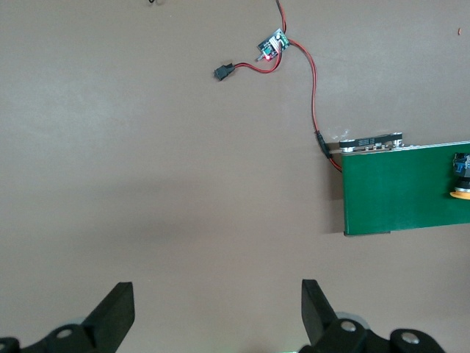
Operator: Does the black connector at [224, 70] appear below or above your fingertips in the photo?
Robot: above
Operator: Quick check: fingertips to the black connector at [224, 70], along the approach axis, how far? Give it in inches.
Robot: 15.1
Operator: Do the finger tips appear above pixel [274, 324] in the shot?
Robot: yes
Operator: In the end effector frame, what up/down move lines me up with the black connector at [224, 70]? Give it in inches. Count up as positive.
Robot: 9.1
